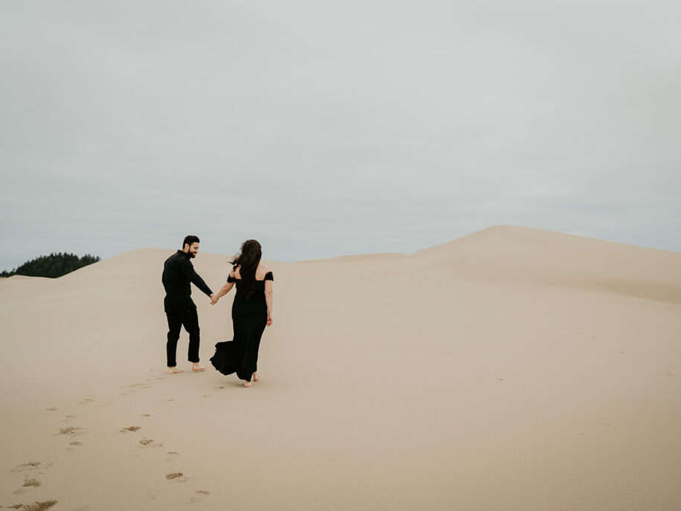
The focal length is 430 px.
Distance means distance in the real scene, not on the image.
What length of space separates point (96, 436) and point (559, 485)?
3.94 metres

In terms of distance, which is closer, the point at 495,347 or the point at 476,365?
the point at 476,365

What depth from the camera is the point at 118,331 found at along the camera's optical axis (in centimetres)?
1145

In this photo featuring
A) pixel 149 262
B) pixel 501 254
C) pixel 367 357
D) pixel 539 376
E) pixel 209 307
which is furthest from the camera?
pixel 149 262

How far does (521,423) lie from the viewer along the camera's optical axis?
438cm

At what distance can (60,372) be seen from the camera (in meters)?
6.80

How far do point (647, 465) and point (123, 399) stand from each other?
5393 mm

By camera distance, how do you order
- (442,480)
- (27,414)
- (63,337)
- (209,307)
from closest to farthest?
(442,480) < (27,414) < (63,337) < (209,307)

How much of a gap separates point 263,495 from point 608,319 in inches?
446

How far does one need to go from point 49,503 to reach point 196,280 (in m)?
3.72

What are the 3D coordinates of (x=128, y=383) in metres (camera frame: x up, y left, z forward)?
(-1.79, 2.97, 6.08)

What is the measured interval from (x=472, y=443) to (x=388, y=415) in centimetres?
101

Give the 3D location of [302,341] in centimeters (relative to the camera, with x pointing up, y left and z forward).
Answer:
(-187, 82, 938)

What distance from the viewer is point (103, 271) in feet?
82.8

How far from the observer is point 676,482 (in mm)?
3179

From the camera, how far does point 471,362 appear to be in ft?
23.7

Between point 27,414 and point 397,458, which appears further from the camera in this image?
point 27,414

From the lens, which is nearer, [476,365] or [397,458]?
[397,458]

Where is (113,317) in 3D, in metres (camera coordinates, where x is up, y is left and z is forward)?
(-1.99, 7.22, 13.85)

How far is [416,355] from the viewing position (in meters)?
7.88

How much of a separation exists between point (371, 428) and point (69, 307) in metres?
15.1

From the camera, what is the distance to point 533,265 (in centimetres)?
1952

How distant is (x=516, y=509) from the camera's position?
2.83m
